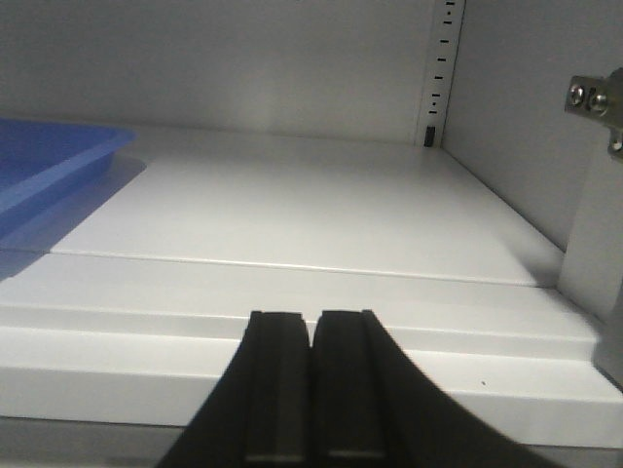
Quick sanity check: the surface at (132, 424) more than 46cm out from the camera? no
